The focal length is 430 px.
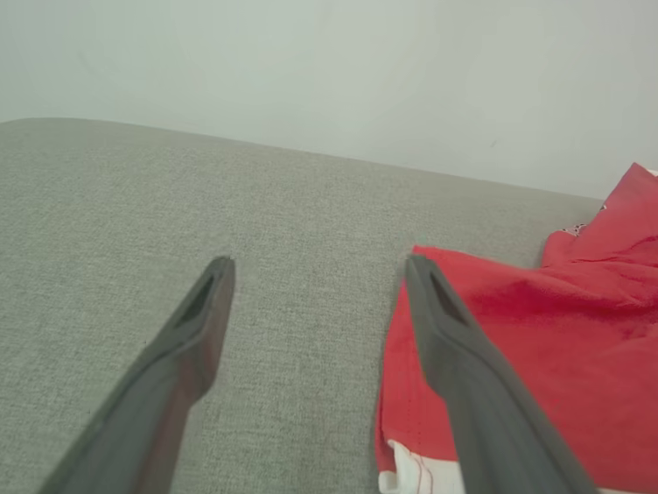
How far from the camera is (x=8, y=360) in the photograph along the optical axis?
195 millimetres

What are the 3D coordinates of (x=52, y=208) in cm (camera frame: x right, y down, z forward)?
(-20.1, -2.9, 29.8)

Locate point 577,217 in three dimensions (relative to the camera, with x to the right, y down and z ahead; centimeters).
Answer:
(25.3, -3.0, 43.7)

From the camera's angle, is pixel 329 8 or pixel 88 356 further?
pixel 329 8

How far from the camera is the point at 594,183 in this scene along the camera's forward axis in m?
0.686

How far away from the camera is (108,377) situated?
197 millimetres

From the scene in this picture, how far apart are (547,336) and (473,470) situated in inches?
8.39

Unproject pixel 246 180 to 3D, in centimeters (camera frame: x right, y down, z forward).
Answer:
(-7.3, -5.9, 37.5)

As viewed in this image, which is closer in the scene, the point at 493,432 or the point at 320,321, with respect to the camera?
the point at 493,432

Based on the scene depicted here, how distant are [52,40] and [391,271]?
23.33 inches

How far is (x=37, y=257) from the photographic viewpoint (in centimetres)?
25.3

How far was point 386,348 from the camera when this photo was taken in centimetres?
23.3

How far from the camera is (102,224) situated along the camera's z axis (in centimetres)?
28.9

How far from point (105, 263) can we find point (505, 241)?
0.303 meters

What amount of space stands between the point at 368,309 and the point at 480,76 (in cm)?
48.4

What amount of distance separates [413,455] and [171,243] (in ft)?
0.646

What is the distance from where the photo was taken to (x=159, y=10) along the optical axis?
55.7cm

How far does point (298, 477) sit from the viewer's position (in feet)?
0.584

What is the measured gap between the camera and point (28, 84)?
1.955ft

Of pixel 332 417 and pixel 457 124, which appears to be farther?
pixel 457 124

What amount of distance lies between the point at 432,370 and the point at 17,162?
0.406 m

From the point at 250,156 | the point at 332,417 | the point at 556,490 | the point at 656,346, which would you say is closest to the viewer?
the point at 556,490

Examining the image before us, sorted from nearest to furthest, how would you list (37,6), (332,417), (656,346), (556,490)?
(556,490), (332,417), (656,346), (37,6)
